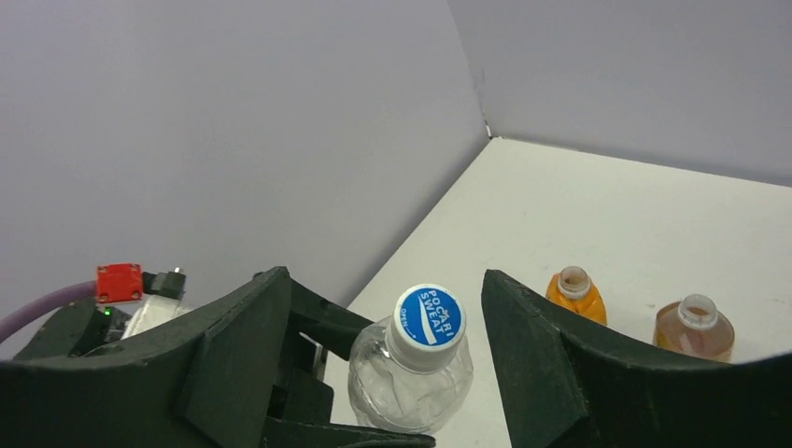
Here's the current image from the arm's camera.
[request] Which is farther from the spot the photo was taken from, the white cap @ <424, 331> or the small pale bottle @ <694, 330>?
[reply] The small pale bottle
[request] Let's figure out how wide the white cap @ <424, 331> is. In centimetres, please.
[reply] 2.7 cm
